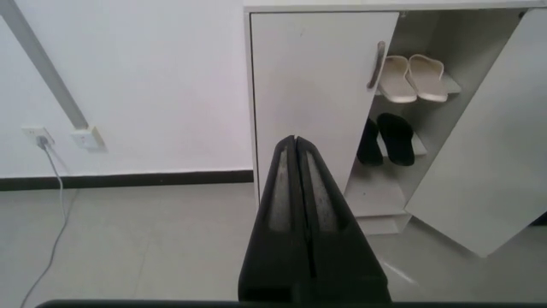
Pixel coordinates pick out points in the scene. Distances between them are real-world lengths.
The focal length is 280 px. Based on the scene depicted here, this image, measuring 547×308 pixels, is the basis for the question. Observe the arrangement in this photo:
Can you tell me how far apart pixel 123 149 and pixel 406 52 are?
3.068 feet

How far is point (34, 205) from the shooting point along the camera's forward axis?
1.039 meters

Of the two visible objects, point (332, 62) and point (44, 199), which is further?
point (44, 199)

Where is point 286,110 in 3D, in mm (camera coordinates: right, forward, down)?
(28, 553, -89)

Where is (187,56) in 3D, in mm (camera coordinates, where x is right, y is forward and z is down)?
(-225, 748, -266)

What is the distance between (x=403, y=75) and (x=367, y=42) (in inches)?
8.53

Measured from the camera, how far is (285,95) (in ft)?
1.728

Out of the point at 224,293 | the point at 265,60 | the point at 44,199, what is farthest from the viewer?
the point at 44,199

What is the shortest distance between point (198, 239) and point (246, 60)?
68.6cm

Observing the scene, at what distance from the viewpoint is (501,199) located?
25.51 inches

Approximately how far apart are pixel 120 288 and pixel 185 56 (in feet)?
2.329

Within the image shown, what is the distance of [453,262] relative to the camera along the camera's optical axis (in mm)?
911

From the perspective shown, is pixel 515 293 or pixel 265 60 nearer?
pixel 265 60

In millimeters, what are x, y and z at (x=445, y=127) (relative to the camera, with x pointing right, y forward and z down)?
(424, 686, -71)

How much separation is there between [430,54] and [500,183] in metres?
0.365

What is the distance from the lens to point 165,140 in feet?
3.112

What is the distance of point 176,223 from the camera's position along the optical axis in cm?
98.9

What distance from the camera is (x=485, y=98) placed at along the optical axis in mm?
569

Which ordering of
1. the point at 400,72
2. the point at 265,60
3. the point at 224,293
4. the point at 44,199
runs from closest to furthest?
the point at 265,60
the point at 400,72
the point at 224,293
the point at 44,199

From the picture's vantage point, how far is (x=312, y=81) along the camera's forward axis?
1.682 feet

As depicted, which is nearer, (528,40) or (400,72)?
(528,40)

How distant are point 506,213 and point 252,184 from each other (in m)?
0.770

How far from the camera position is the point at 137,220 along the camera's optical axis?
0.997 metres
